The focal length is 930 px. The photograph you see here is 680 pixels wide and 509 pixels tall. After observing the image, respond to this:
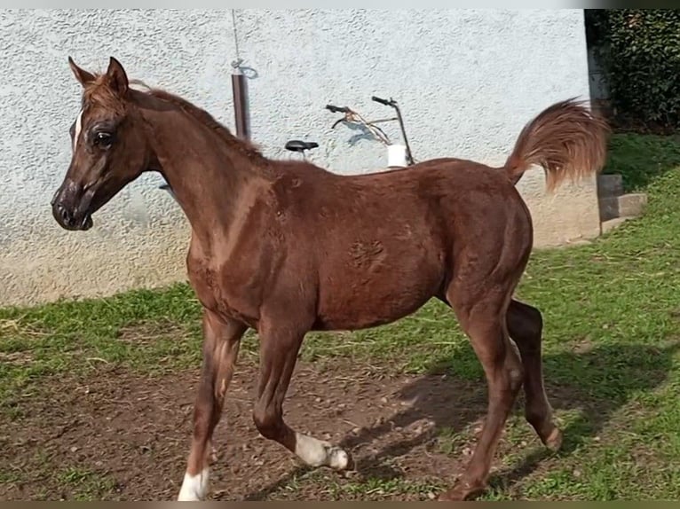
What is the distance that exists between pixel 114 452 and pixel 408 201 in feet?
6.15

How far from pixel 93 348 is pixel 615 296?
361 centimetres

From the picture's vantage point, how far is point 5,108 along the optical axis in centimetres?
670

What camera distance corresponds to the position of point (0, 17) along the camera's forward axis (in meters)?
6.61

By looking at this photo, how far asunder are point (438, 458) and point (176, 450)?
125 cm

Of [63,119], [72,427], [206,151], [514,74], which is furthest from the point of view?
[514,74]

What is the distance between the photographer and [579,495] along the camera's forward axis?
12.8ft

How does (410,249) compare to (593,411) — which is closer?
(410,249)

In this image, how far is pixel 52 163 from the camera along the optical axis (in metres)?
6.82

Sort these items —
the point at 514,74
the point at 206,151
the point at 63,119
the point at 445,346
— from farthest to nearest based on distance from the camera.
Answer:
the point at 514,74 → the point at 63,119 → the point at 445,346 → the point at 206,151

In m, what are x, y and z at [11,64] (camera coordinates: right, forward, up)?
(-2.35, 6.68, 1.37)

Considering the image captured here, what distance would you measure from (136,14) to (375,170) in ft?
7.46

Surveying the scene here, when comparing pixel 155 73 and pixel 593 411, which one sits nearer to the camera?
pixel 593 411

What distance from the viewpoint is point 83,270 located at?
22.8 feet

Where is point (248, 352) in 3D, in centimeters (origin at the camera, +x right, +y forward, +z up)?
(-58, 591, -62)

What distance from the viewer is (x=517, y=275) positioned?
13.5 ft

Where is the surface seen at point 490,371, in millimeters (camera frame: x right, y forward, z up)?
(644, 3984, -503)

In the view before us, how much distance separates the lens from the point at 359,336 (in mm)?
6012

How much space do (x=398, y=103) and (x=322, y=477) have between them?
442cm

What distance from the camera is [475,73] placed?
8055 mm

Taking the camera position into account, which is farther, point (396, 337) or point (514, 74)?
point (514, 74)

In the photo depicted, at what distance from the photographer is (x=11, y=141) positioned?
22.1 ft

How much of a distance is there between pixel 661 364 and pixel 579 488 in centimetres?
164
